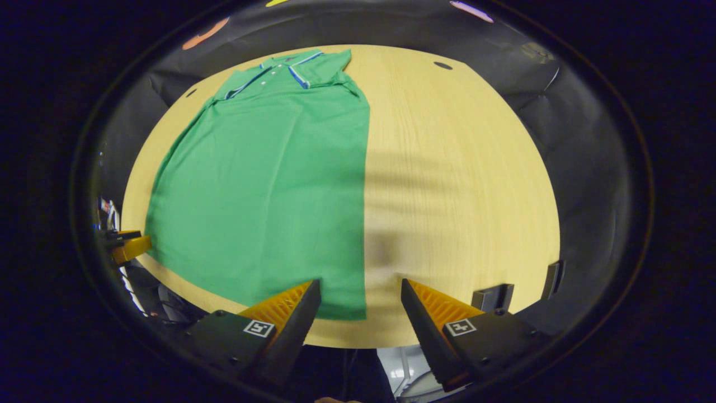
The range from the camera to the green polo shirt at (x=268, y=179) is 168 millimeters.
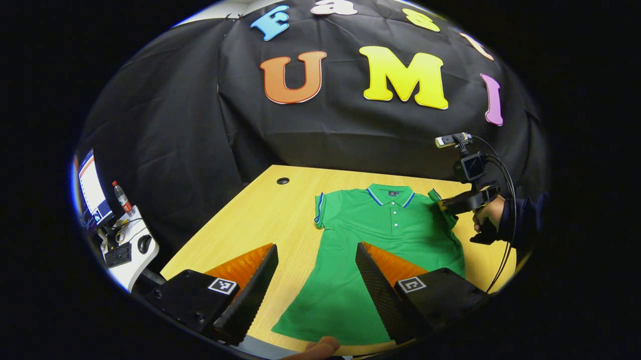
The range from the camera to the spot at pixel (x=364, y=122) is 580 millimeters.
